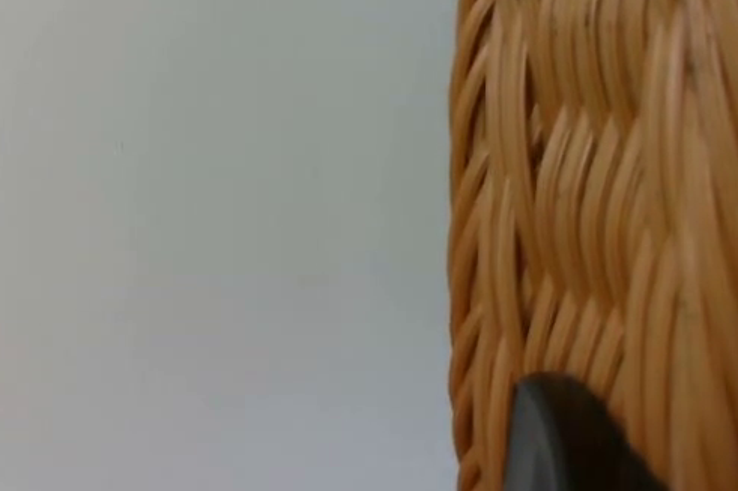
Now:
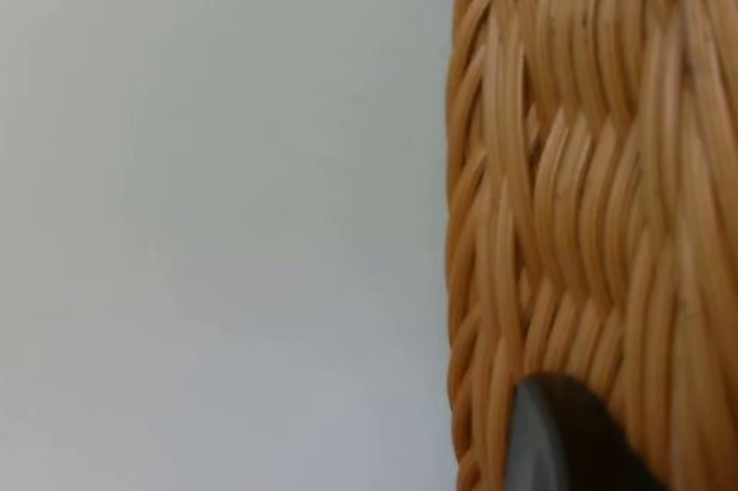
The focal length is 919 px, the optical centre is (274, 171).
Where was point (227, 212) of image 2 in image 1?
[81, 50]
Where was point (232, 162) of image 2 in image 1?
[83, 0]
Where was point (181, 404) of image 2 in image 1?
[41, 241]
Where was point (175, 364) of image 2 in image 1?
[32, 200]
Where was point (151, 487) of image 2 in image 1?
[12, 323]
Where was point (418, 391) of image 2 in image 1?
[303, 235]
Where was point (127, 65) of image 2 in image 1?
out of view
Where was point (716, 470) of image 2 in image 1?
on the gripper
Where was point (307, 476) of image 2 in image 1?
[183, 318]
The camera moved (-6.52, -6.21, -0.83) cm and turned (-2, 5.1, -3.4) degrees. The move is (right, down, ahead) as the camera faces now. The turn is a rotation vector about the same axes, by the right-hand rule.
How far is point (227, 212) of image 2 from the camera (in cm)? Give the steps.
Match in image 1: (81, 50)
Lens distortion: small
With the camera's turn undone = (81, 50) rotated by (2, -5.1, 3.4) degrees = (1, 0)
Disparity in x = 1 - 227 = -226 px
Pixels from centre = 1 - 274 = -273 px
Depth = (focal length * move right - pixels from centre * move ahead) / disparity = (919 * (-6.52) - (-273) * (-0.83)) / (-226) = (-5991.88 - 226.59) / (-226) = -6218.47 / (-226) = 27.5 cm
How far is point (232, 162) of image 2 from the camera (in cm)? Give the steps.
Match in image 1: (83, 0)
Lens distortion: small
With the camera's turn undone = (83, 0) rotated by (2, -5.1, 3.4) degrees = (6, -52)
Disparity in x = 6 - 232 = -226 px
Pixels from centre = 6 - 274 = -268 px
Depth = (focal length * move right - pixels from centre * move ahead) / disparity = (919 * (-6.52) - (-268) * (-0.83)) / (-226) = (-5991.88 - 222.44) / (-226) = -6214.32 / (-226) = 27.5 cm
